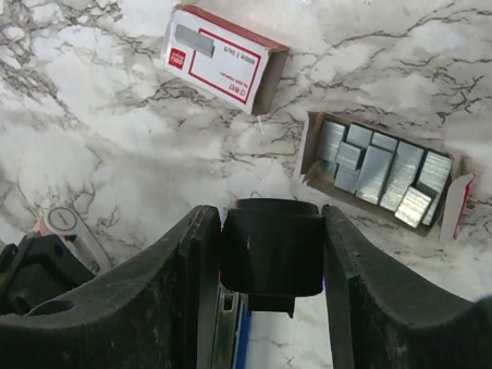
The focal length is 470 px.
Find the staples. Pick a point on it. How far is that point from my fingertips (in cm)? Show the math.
Where the fingertips would meet: pixel (268, 215), depth ≈ 14.9 cm
Staples: pixel (377, 169), depth ≈ 22.7 cm
Forward = object depth - fingertip depth = 22.7 - 14.9 = 7.8 cm
Right of the fingertips ≈ 4.9 cm
Down from the fingertips ≈ -1.2 cm
Straight-line distance = sqrt(forward^2 + right^2 + down^2) = sqrt(7.8^2 + 4.9^2 + (-1.2)^2) = 9.3 cm
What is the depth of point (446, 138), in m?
0.218
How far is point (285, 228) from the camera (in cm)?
12.9
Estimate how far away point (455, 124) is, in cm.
21.5
